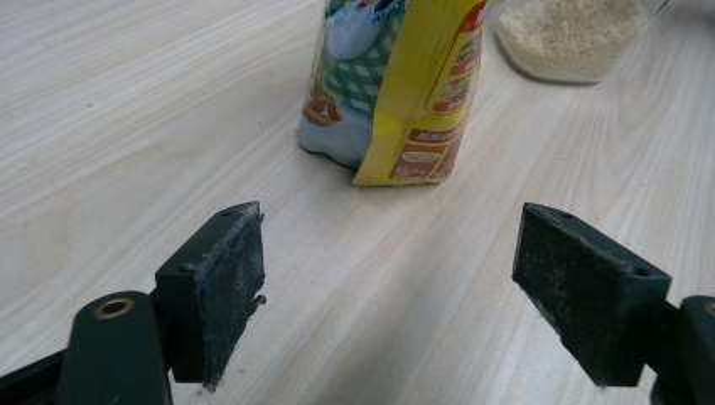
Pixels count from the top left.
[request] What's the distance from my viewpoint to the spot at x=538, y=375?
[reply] Approximately 13.2 cm
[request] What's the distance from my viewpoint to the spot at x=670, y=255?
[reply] Approximately 17.0 cm
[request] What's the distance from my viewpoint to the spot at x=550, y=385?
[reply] Approximately 13.0 cm
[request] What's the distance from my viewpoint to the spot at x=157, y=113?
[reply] Approximately 18.1 cm
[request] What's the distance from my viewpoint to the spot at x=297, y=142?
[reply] Approximately 18.1 cm
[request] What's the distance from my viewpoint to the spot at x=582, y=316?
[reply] Approximately 7.4 cm
